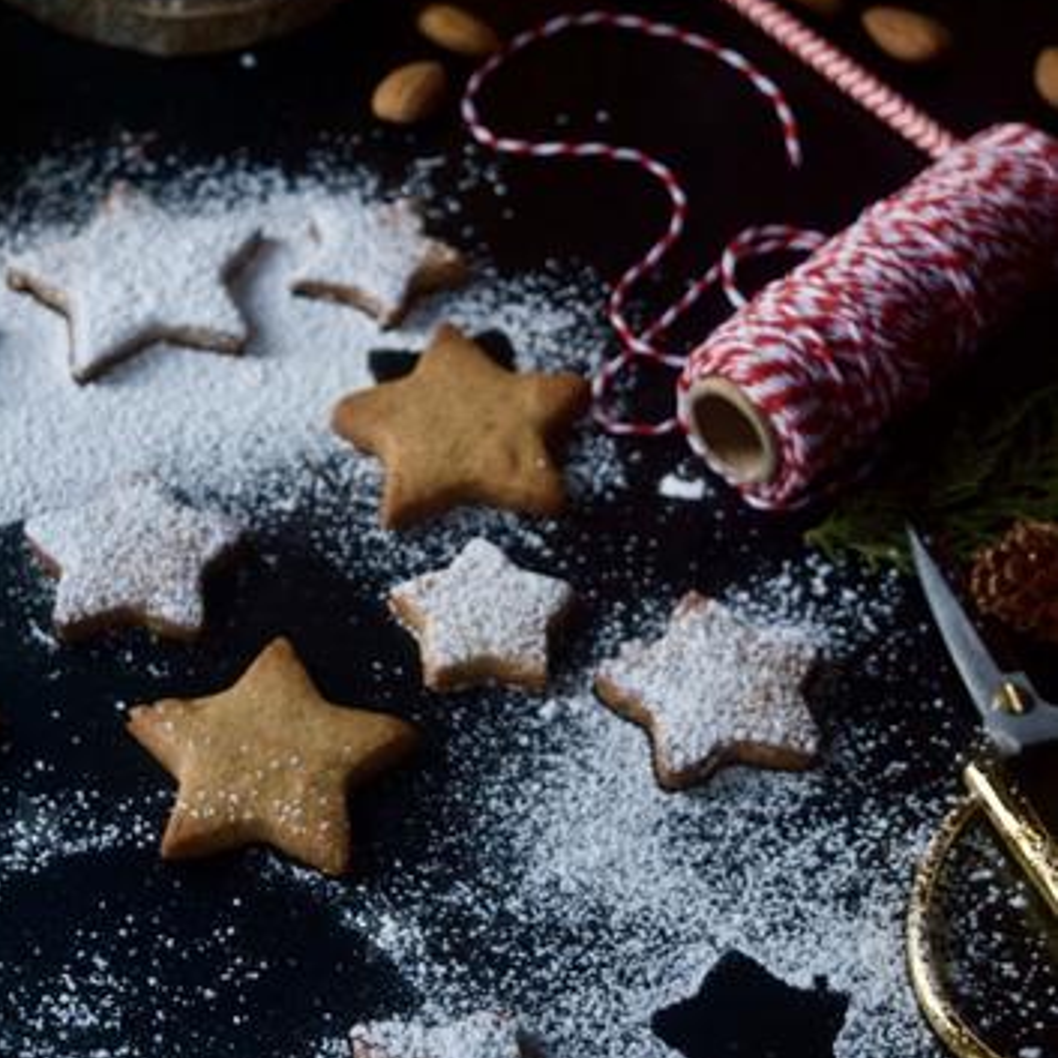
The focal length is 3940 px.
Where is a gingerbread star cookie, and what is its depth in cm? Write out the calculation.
Location: (268, 762)
Edge pixels: (160, 762), (415, 744)
Size in the image = √((415 − 160)² + (762 − 744)²) = 256 px
True size ≈ 5.5 cm
Depth = focal length × true size ÷ size in the image = 3940 × 5.5 ÷ 256 = 84.6 cm
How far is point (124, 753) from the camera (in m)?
0.86
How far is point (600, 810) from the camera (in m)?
0.85
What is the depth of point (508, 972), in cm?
82.7
